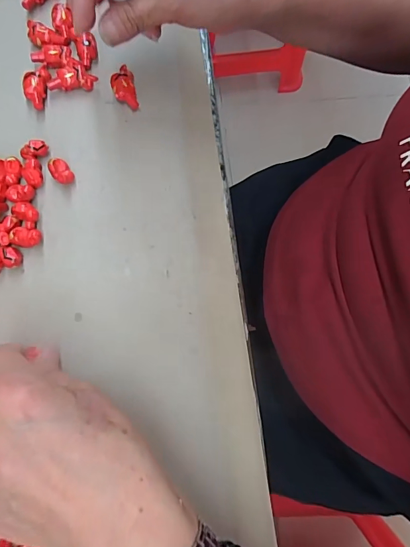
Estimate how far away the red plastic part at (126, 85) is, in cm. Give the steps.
Edge pixels: (123, 64), (132, 110)
True span ~ 3.7 cm
Apparent span = sqrt((132 - 123)**2 + (110 - 64)**2) = 47 px
Focal length ~ 380 px
Distance from the camera = focal length * true span / apparent span = 380 * 3.7 / 47 = 29.9 cm
